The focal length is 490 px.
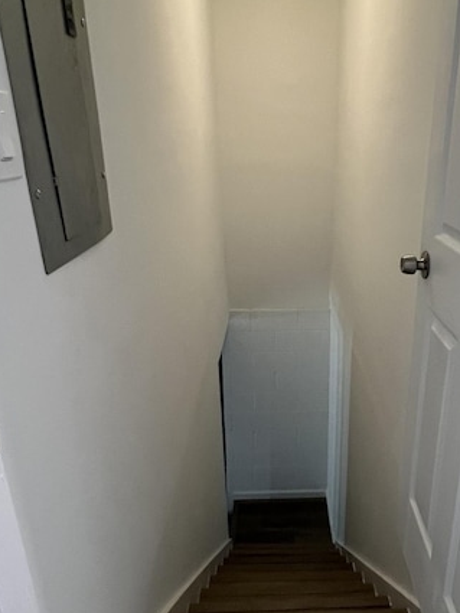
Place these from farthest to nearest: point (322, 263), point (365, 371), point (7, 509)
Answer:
point (322, 263) → point (365, 371) → point (7, 509)

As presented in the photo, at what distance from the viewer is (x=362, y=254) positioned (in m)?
2.39

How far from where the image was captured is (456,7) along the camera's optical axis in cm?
99

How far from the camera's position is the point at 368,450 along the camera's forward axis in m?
2.47

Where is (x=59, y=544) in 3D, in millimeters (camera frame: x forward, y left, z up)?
(930, 300, -433)

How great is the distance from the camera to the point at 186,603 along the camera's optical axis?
216 cm

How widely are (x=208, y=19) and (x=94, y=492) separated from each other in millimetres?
2776

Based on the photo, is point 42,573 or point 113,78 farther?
point 113,78

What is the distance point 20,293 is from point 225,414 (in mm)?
3419

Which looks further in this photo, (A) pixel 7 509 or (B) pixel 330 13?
(B) pixel 330 13

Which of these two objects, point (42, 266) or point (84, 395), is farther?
point (84, 395)

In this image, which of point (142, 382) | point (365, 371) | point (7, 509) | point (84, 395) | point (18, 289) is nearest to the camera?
point (7, 509)

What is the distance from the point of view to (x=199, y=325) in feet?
8.22

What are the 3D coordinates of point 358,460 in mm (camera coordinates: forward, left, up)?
(2806, -774, -917)

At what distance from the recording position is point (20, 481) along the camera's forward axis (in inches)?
31.4

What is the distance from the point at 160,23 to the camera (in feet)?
5.70

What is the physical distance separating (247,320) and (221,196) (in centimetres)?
100

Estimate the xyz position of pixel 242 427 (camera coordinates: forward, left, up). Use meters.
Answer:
(4.16, -0.14, -1.03)

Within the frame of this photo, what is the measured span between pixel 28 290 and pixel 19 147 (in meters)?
0.22

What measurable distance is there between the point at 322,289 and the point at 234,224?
0.84m

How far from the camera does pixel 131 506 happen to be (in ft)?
4.50

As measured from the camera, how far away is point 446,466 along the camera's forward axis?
1076 mm

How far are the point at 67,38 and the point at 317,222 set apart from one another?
2.80m
